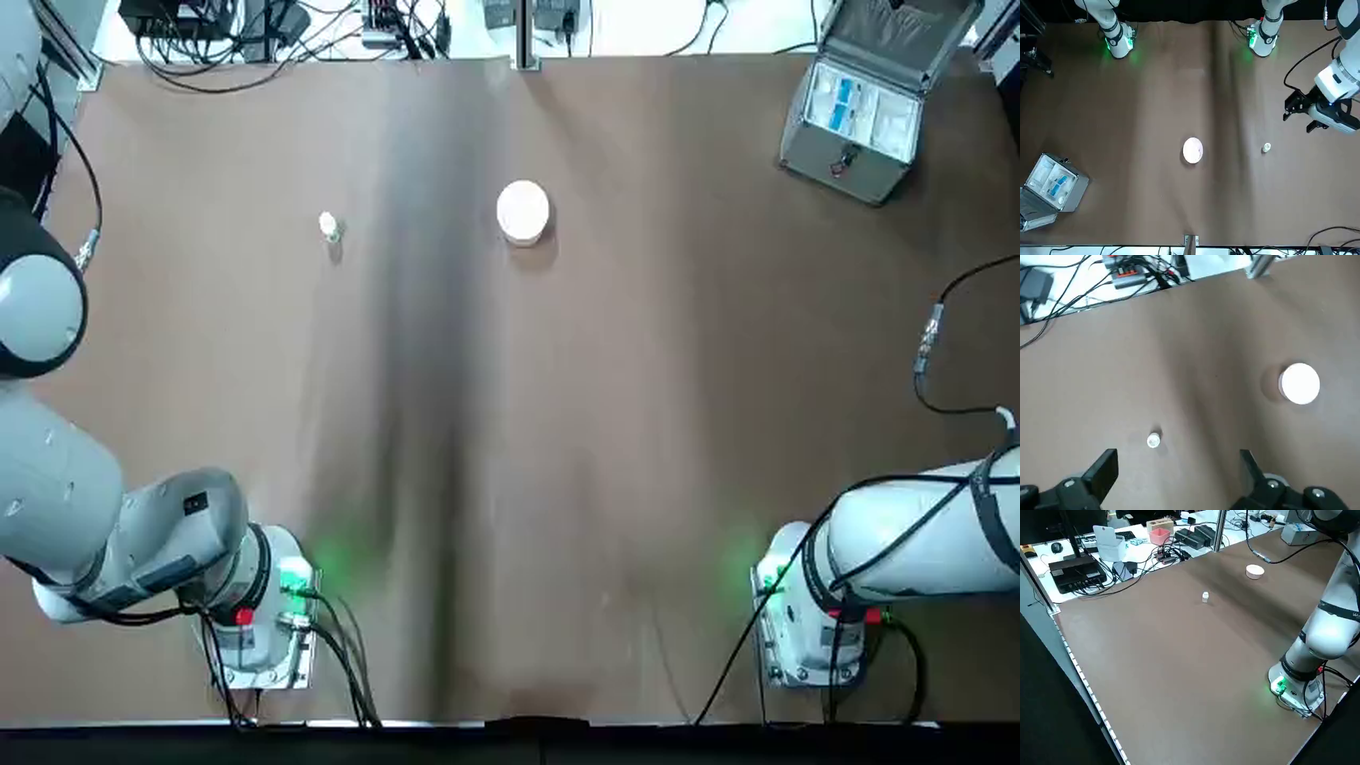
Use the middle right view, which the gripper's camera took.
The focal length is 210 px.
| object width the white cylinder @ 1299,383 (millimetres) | 122 |
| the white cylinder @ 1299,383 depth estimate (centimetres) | 60.4 |
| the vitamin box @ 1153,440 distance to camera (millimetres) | 549 |
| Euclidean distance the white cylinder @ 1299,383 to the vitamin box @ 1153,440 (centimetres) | 45.1 |
